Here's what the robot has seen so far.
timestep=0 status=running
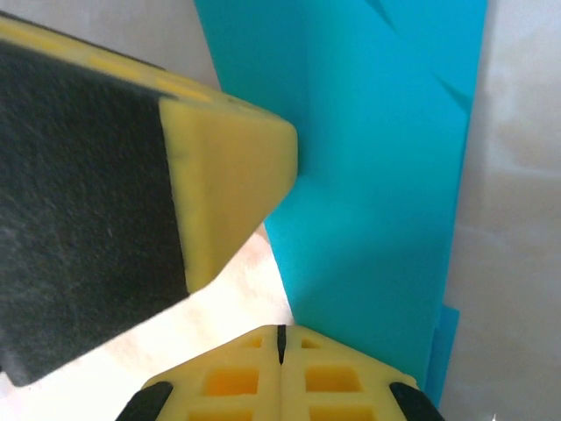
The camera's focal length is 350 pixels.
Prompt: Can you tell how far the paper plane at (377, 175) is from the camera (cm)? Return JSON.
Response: {"value_cm": 7.5}

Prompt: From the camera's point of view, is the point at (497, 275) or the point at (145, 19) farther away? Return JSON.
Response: {"value": "point at (145, 19)"}

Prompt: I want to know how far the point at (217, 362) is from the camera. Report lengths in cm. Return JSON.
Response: {"value_cm": 7.1}

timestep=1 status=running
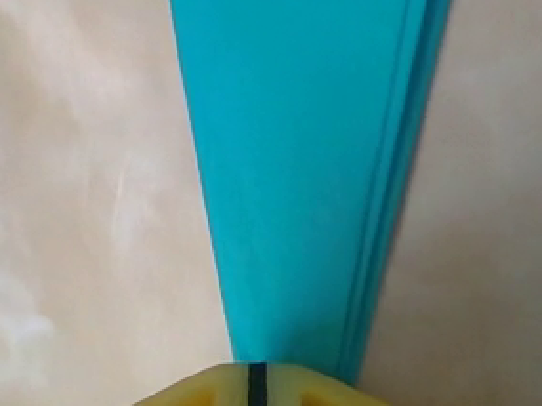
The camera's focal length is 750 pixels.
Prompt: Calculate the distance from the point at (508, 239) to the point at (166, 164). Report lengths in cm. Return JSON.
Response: {"value_cm": 4.7}

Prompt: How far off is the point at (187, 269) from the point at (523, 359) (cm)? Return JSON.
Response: {"value_cm": 4.6}

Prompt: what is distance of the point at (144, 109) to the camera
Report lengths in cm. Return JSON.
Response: {"value_cm": 10.4}

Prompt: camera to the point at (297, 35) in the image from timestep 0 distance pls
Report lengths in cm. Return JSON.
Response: {"value_cm": 7.9}

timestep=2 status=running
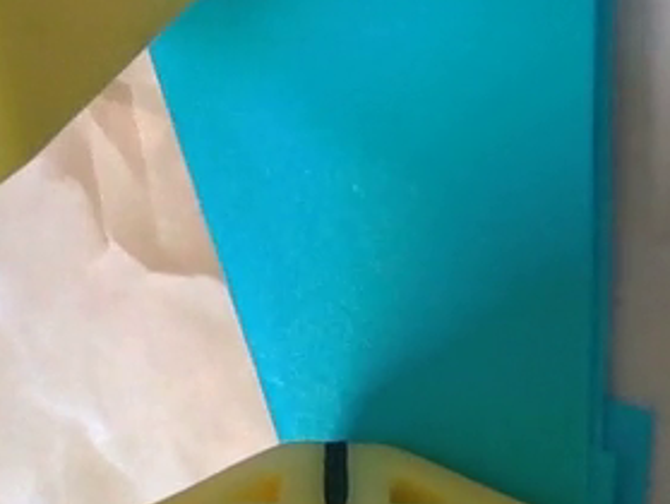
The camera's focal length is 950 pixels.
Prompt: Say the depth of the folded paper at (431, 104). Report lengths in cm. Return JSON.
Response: {"value_cm": 8.2}

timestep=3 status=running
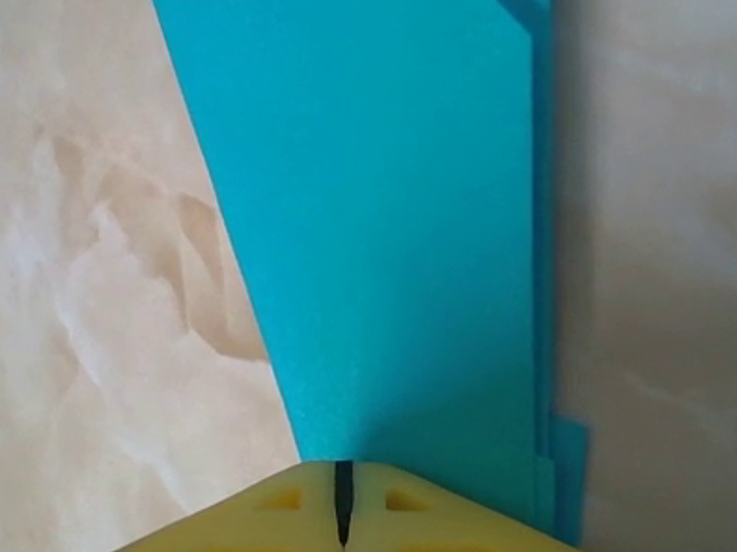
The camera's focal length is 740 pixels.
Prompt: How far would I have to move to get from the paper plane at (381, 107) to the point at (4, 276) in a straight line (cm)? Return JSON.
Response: {"value_cm": 10.4}

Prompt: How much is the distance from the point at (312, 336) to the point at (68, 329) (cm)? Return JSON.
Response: {"value_cm": 6.4}

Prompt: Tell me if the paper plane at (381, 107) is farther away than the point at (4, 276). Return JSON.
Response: {"value": false}

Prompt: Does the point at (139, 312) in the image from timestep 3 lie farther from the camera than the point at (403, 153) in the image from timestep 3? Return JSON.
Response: {"value": true}

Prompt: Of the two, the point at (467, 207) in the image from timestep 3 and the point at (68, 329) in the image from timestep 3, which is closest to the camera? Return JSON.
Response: {"value": "point at (467, 207) in the image from timestep 3"}

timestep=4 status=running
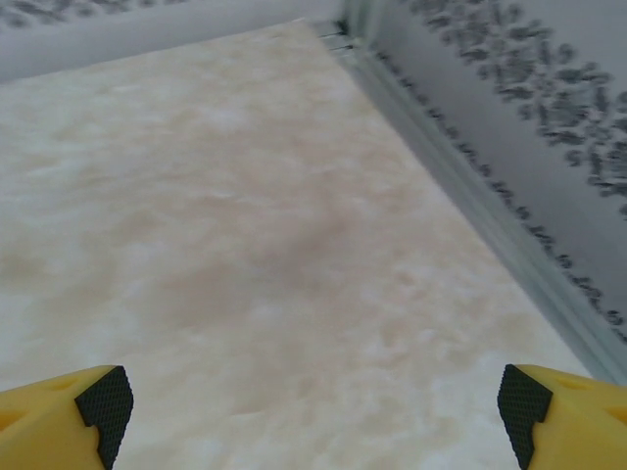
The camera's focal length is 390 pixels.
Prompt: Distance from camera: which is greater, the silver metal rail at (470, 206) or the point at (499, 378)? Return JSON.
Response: {"value": "silver metal rail at (470, 206)"}

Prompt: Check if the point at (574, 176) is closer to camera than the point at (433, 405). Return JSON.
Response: {"value": false}

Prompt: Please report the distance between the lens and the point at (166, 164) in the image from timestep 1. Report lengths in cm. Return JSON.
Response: {"value_cm": 10.4}

